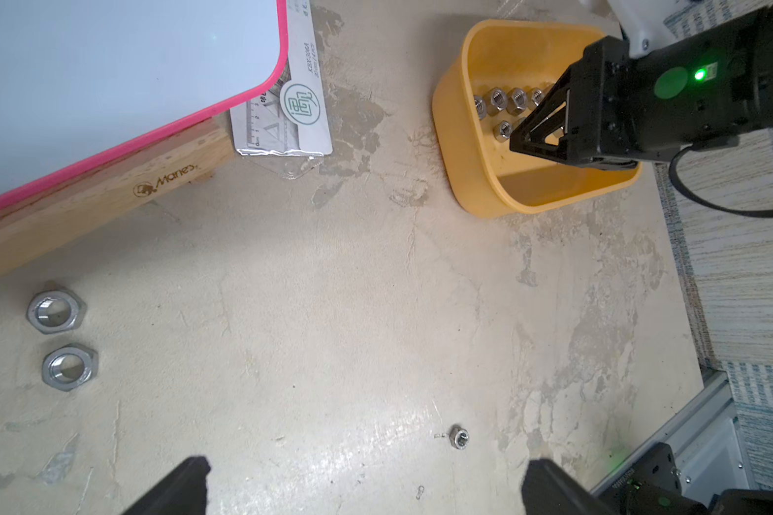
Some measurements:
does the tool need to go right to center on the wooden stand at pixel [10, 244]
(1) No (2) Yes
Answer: 1
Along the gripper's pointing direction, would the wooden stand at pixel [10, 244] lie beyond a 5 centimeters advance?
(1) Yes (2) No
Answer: 1
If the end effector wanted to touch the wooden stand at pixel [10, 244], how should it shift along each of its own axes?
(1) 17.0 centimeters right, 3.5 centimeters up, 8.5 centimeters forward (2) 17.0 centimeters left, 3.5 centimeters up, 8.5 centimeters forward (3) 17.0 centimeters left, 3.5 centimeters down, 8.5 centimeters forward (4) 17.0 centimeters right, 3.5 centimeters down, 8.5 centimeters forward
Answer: 2
